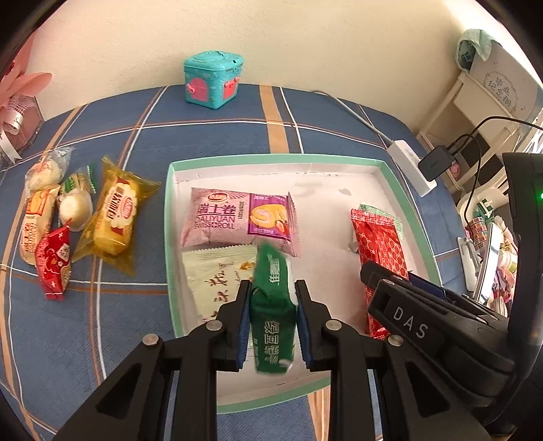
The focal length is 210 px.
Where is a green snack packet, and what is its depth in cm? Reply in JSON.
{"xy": [273, 326], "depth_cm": 8.7}
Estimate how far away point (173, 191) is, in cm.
19.8
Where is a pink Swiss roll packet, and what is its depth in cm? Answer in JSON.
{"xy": [221, 217], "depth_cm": 16.9}
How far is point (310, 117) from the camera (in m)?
0.322
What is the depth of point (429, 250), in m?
0.219
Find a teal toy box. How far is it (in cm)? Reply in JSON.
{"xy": [214, 80], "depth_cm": 24.0}
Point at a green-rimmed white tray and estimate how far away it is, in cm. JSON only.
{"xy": [168, 221], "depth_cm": 16.9}
